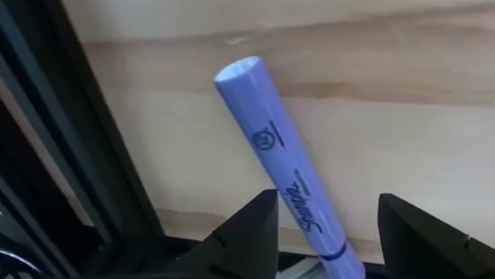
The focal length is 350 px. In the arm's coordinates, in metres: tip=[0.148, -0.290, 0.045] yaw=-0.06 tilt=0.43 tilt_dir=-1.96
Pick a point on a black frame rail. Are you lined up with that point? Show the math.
Black frame rail: pixel (71, 154)
Going straight down, the gripper lands at: (339, 132)
Offset right in the image ≈ -0.112 m
Offset up in the image ≈ -0.015 m
Image right, in the arm's axes = (cos(yaw), sin(yaw)) = (cos(-0.06), sin(-0.06)) = (0.998, -0.060)
Image up, in the arm's axes = (-sin(yaw), cos(yaw)) = (0.060, 0.998)
Move = offset right · image right + offset up · image up = -0.112 · (0.998, -0.060) + (-0.015) · (0.060, 0.998) = (-0.113, -0.008) m
Target = tip + move = (0.148, -0.290) + (-0.113, -0.008) = (0.035, -0.298) m
Length of the move = √((-0.113)² + (-0.008)²) = 0.113 m
Lined up (within 0.02 m)? 0.113 ≥ 0.02, so no
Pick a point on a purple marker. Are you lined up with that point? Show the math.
Purple marker: pixel (288, 171)
Going straight down, the gripper lands at: (339, 132)
Offset right in the image ≈ -0.018 m
Offset up in the image ≈ -0.008 m
Image right, in the arm's axes = (cos(yaw), sin(yaw)) = (cos(-0.06), sin(-0.06)) = (0.998, -0.060)
Image up, in the arm's axes = (-sin(yaw), cos(yaw)) = (0.060, 0.998)
Move = offset right · image right + offset up · image up = -0.018 · (0.998, -0.060) + (-0.008) · (0.060, 0.998) = (-0.018, -0.007) m
Target = tip + move = (0.148, -0.290) + (-0.018, -0.007) = (0.130, -0.297) m
Length of the move = √((-0.018)² + (-0.007)²) = 0.019 m
Lined up (within 0.02 m)? 0.019 < 0.02, so yes
